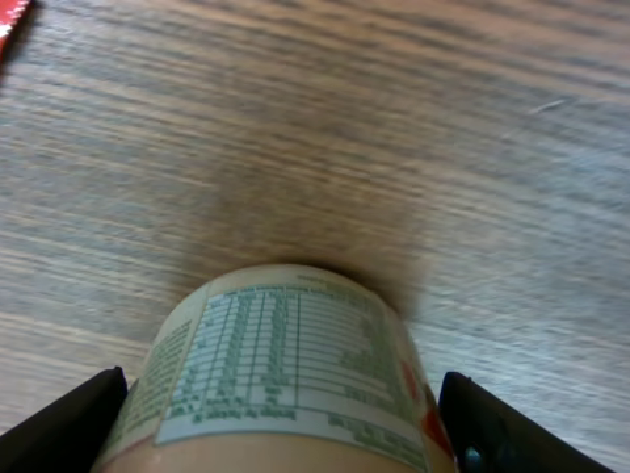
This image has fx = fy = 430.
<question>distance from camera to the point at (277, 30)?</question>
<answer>8.0 cm</answer>
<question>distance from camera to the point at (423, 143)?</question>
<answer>9.0 cm</answer>
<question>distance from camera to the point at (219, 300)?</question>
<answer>8.8 cm</answer>
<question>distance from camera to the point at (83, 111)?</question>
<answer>8.5 cm</answer>
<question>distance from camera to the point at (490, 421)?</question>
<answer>7.5 cm</answer>
